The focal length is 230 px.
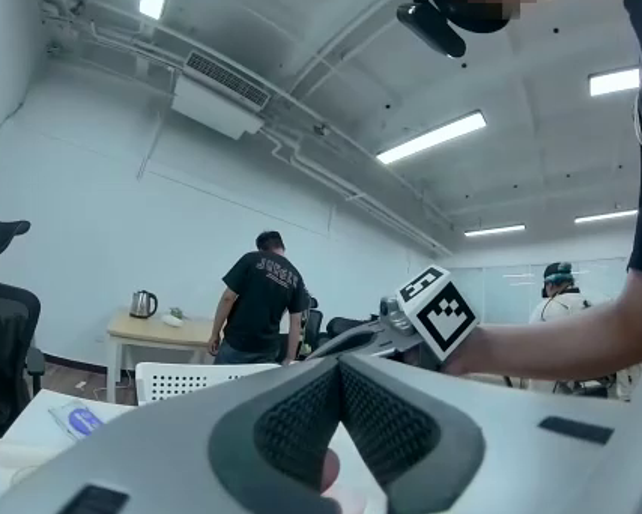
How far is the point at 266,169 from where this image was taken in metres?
3.008

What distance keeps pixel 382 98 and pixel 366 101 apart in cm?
22.2

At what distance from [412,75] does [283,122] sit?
164.2 centimetres

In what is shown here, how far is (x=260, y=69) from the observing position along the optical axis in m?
2.124

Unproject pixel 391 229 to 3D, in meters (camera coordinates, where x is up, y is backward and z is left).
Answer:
(0.594, -4.706, -1.514)

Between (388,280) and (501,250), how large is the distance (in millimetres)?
3050

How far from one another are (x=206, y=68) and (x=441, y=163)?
12.397 feet

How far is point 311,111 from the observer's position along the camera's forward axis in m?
2.103

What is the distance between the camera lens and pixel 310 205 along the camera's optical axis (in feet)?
11.223

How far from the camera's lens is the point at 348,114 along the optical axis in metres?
2.864

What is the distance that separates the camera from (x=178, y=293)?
2288 mm

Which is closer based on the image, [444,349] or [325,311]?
[444,349]

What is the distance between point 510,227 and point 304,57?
14.687ft

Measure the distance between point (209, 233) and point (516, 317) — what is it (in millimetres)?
6006

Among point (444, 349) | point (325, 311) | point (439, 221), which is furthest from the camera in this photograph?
point (439, 221)

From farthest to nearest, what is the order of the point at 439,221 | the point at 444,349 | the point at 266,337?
the point at 439,221 → the point at 266,337 → the point at 444,349

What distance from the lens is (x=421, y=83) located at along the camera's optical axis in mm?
2108

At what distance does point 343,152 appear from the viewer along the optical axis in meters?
3.153

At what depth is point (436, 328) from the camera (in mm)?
200

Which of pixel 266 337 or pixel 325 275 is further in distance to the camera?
pixel 325 275

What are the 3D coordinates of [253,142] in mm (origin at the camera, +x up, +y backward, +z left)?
(1581, -2885, 955)

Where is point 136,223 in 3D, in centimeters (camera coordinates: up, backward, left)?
(33.1, -203.8, 194.8)
